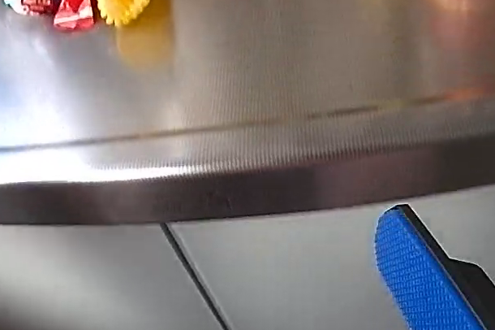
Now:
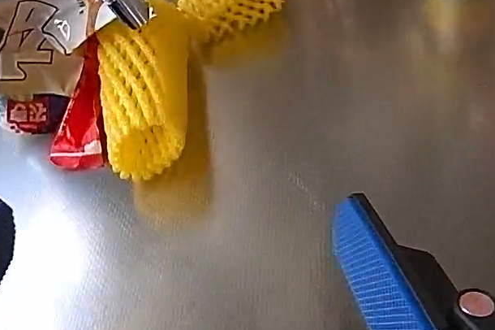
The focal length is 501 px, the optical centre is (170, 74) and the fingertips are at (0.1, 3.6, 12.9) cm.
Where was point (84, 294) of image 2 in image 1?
[81, 105]
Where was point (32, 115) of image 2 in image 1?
out of view
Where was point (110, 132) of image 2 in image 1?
out of view
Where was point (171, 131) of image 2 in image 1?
out of view
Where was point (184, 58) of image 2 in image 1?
out of view
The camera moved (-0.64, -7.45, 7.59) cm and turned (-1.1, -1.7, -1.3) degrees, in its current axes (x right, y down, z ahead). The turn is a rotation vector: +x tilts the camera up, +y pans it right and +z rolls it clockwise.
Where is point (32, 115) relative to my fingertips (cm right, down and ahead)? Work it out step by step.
Match in image 1: out of view, so can't triangulate
Depth by eye: about 23.5 cm
Right of the camera = (x - centre x) * depth / focal length = (32 - 170) * 23.5 / 501 = -6.5 cm
Down from the camera = (y - centre y) * depth / focal length = (115 - 74) * 23.5 / 501 = 1.9 cm
From the fingertips = (right, down, depth) - fingertips = (-6.5, 1.9, 23.5) - (0.1, 3.6, 12.9) = (-6.6, -1.7, 10.6) cm
Between the fingers? no
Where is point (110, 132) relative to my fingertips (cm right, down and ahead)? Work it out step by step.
Match in image 1: out of view, so can't triangulate
Depth by eye: about 18.9 cm
Right of the camera = (x - centre x) * depth / focal length = (110 - 170) * 18.9 / 501 = -2.3 cm
Down from the camera = (y - centre y) * depth / focal length = (132 - 74) * 18.9 / 501 = 2.2 cm
From the fingertips = (right, down, depth) - fingertips = (-2.3, 2.2, 18.9) - (0.1, 3.6, 12.9) = (-2.4, -1.4, 6.0) cm
Between the fingers? no
